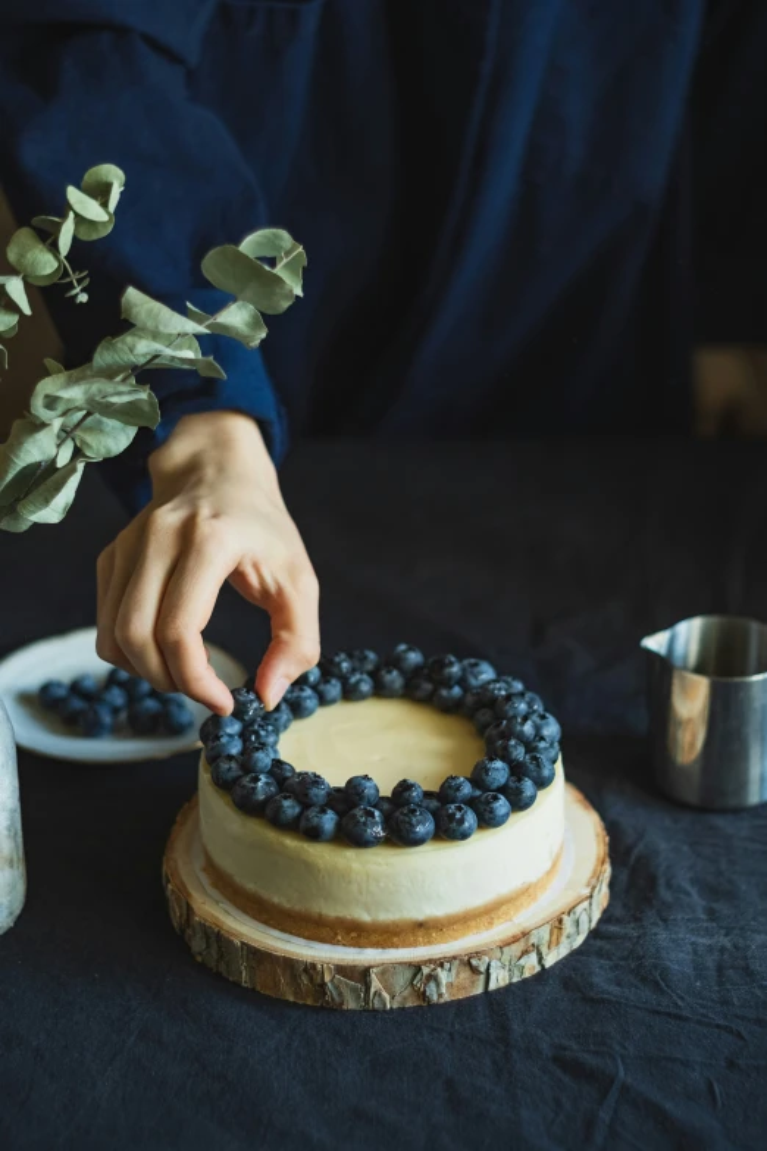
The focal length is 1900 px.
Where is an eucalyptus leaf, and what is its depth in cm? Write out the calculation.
Location: (247, 280)
Opposite edges: (206, 256), (290, 305)
Span in the image = √((290 − 206)² + (305 − 256)²) = 97 px
Actual span ≈ 4.1 cm
Depth = focal length × actual span ÷ span in the image = 1900 × 4.1 ÷ 97 = 80.3 cm
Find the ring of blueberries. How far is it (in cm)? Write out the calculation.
Location: (362, 794)
Opposite edges: (209, 762), (559, 741)
Span in the image = √((559 − 209)² + (762 − 741)²) = 351 px
Actual span ≈ 16.9 cm
Depth = focal length × actual span ÷ span in the image = 1900 × 16.9 ÷ 351 = 91.5 cm
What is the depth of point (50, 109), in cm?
108.9
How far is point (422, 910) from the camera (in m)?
0.883
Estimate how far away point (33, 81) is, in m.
1.109
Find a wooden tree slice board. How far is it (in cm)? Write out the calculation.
Location: (388, 969)
Opposite edges: (190, 942), (595, 920)
Span in the image = √((595 − 190)² + (942 − 920)²) = 406 px
Actual span ≈ 18.8 cm
Depth = focal length × actual span ÷ span in the image = 1900 × 18.8 ÷ 406 = 88.0 cm
